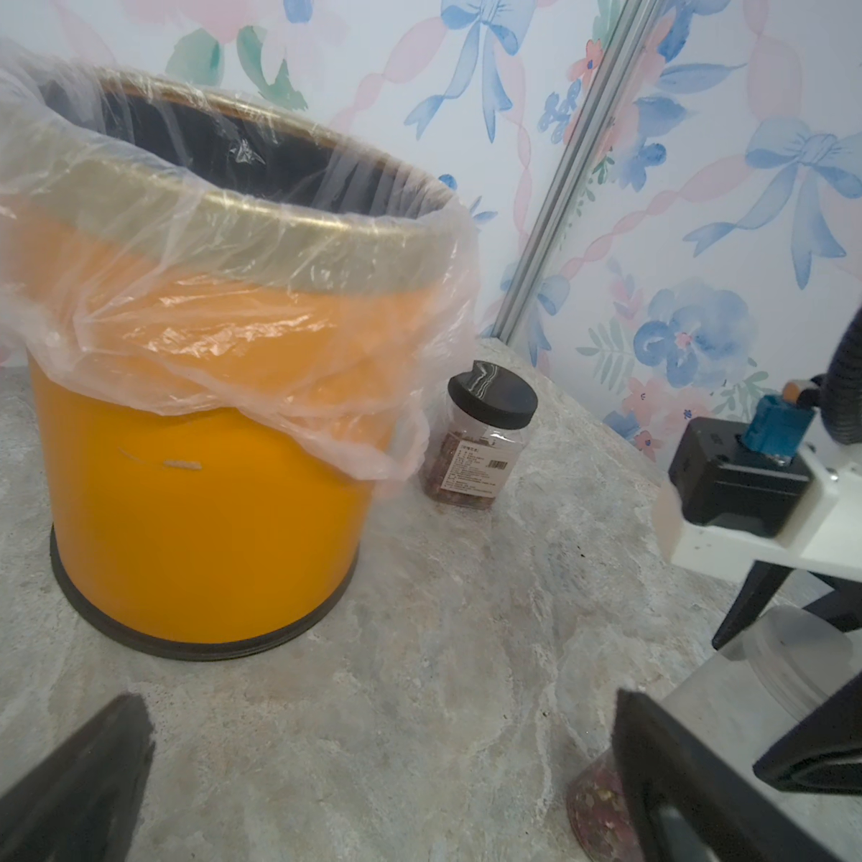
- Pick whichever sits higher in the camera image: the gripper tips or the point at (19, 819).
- The gripper tips are higher in the camera image.
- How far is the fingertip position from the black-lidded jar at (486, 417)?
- The black-lidded jar at (486, 417) is 355 mm away.
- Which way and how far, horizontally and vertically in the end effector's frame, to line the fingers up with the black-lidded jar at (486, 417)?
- You'd move 92 mm right and 91 mm down.
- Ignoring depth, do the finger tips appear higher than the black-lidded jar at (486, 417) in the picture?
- No.
